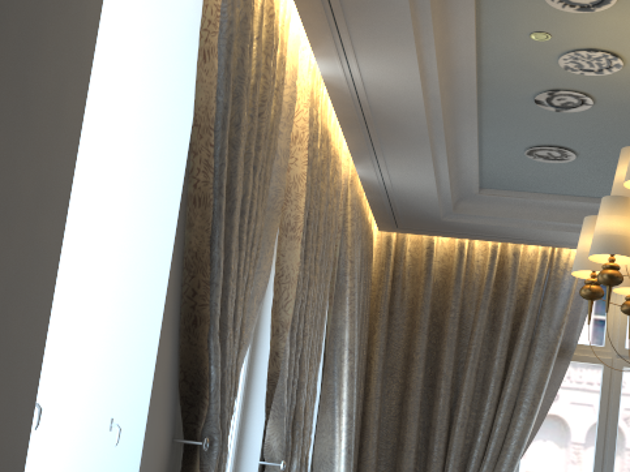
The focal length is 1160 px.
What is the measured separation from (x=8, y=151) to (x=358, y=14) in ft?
11.7

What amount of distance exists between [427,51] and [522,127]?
200 cm

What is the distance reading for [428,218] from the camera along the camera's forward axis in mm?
11312

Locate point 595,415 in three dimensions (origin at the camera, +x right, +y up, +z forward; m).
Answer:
(4.39, -2.81, 18.00)

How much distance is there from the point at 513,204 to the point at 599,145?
1.81 m

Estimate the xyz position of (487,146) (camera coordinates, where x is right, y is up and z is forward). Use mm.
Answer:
(1441, 743, 9789)

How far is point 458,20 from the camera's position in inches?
288

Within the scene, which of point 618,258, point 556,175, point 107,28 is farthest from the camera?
point 556,175

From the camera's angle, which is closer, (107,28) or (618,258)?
(107,28)

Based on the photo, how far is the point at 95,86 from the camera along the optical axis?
5897 millimetres

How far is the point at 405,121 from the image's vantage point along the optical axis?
865cm

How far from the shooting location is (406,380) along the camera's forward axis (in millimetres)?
11677

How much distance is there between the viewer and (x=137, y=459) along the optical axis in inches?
213

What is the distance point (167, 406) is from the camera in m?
5.77

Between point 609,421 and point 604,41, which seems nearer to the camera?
point 604,41

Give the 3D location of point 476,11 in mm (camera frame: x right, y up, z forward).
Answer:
(996, 1381, 7272)

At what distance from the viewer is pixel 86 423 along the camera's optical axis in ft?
18.0

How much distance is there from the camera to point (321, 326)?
895 cm

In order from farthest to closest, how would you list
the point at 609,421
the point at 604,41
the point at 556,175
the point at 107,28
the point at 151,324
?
the point at 609,421 > the point at 556,175 > the point at 604,41 > the point at 107,28 > the point at 151,324

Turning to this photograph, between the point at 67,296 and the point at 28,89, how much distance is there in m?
1.98

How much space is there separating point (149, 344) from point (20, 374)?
158 centimetres

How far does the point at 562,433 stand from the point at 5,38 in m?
15.6
